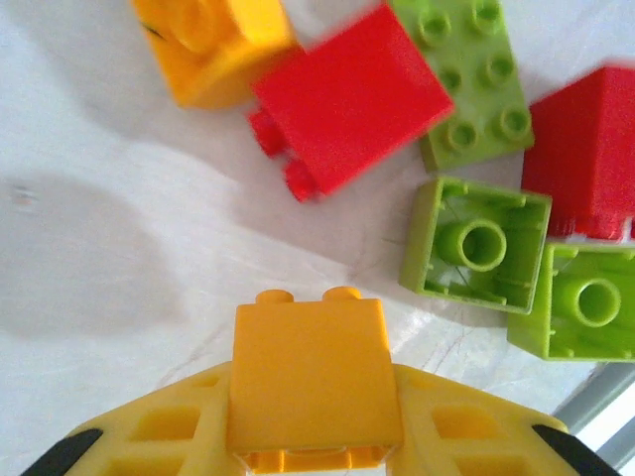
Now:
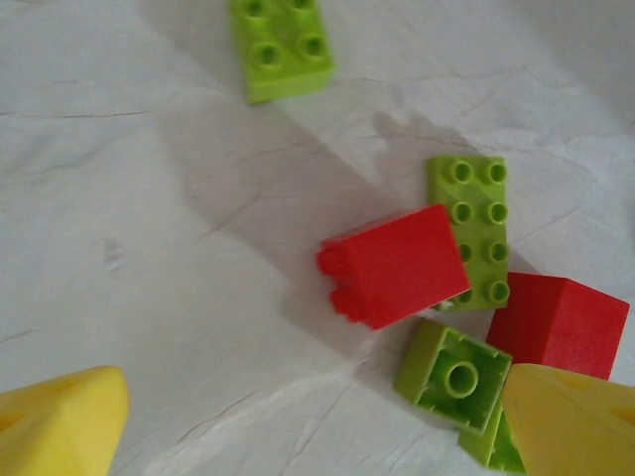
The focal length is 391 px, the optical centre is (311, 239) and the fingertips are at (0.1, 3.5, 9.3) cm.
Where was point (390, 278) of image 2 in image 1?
[333, 118]
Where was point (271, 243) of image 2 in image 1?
[203, 142]
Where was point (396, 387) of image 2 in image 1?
[401, 280]
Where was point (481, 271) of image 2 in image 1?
[485, 104]
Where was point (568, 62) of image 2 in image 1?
out of view
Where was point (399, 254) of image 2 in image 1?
[337, 82]
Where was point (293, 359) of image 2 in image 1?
[265, 275]
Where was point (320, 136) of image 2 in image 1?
out of view
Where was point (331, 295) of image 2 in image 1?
[286, 180]
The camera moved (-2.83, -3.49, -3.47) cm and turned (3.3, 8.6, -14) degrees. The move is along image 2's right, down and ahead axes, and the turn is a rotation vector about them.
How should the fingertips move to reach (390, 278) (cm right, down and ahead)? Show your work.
In image 1: (333, 118)
Lens distortion: small
With the camera's turn undone = (333, 118) rotated by (-3.3, -8.6, 14) degrees = (300, 144)
Disparity in y = 144 - 278 = -134 px
Pixels from centre = 144 - 239 = -95 px
Depth = (focal length · move down - pixels from centre · move ahead) / disparity = (391 · (-3.49) - (-95) · (-3.47)) / (-134) = (-1364.59 - 329.65) / (-134) = -1694.24 / (-134) = 12.6 cm
Right of the camera = (x - centre x) · depth / focal length = (390 - 311) · 12.6 / 391 = 2.5 cm
Down from the camera = (y - centre y) · depth / focal length = (278 - 239) · 12.6 / 391 = 1.3 cm
Offset = (right, down, depth) - fingertips = (2.5, 1.3, 12.6) - (0.1, 3.5, 9.3) = (2.4, -2.2, 3.3) cm
Between the fingers? no
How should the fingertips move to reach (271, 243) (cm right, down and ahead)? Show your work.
In image 1: (203, 142)
Lens distortion: small
With the camera's turn undone = (203, 142) rotated by (-3.3, -8.6, 14) degrees = (165, 130)
Disparity in y = 130 - 243 = -113 px
Pixels from centre = 130 - 239 = -109 px
Depth = (focal length · move down - pixels from centre · move ahead) / disparity = (391 · (-3.49) - (-109) · (-3.47)) / (-113) = (-1364.59 - 378.23) / (-113) = -1742.82 / (-113) = 15.4 cm
Right of the camera = (x - centre x) · depth / focal length = (271 - 311) · 15.4 / 391 = -1.6 cm
Down from the camera = (y - centre y) · depth / focal length = (243 - 239) · 15.4 / 391 = 0.2 cm
Offset = (right, down, depth) - fingertips = (-1.6, 0.2, 15.4) - (0.1, 3.5, 9.3) = (-1.7, -3.3, 6.1) cm
Between the fingers? no
